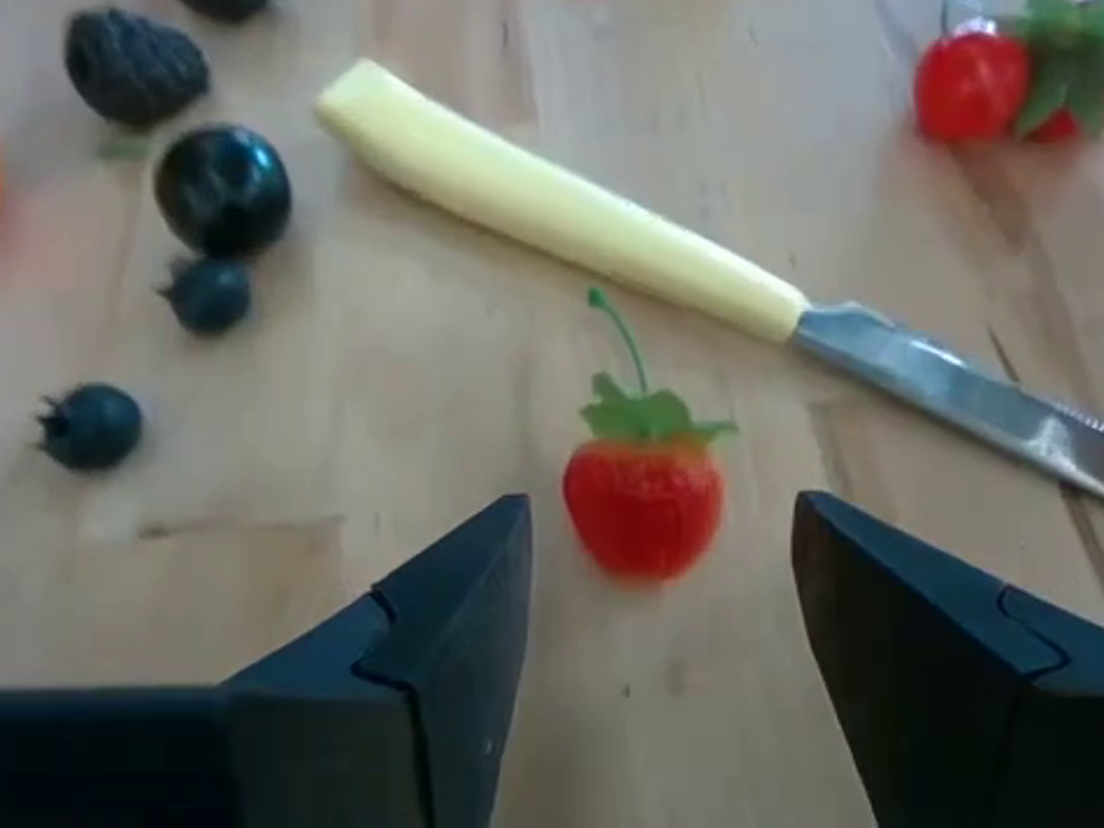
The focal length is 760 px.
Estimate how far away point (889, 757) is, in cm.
8.0
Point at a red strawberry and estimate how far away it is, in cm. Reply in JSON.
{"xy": [1093, 38], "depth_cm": 16.2}
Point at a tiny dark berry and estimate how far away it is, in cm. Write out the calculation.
Position in the image: (91, 419)
Endpoints: (89, 384), (89, 470)
Apparent span = 470 - 384 = 86 px
Physical span ≈ 1.4 cm
Distance = focal length · physical span / apparent span = 760 · 1.4 / 86 = 12.4 cm
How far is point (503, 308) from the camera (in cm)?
15.1
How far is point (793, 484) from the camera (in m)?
0.137
